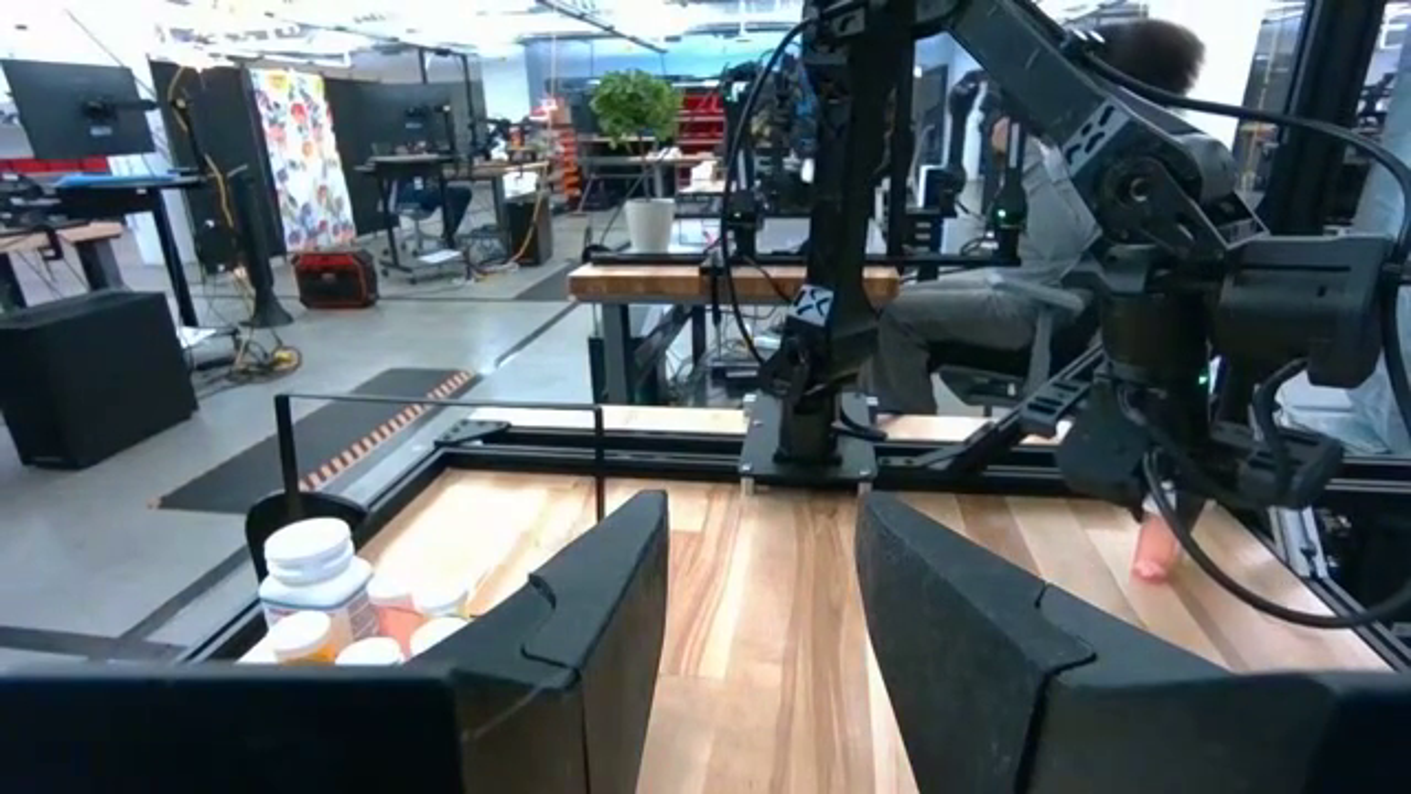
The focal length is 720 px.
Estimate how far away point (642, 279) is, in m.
1.663
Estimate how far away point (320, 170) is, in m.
4.894
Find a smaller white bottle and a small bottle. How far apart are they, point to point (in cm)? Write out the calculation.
Smaller white bottle: at (316, 583), depth ≈ 36.2 cm
Small bottle: at (300, 636), depth ≈ 33.7 cm
Difference across the image ≈ 2.0 cm
Depth difference = 36.2 − 33.7 = 2.5 cm
Distance = √(difference across the image² + depth difference²) = √(2.0² + 2.5²) = 3.2 cm
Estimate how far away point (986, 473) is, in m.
0.655
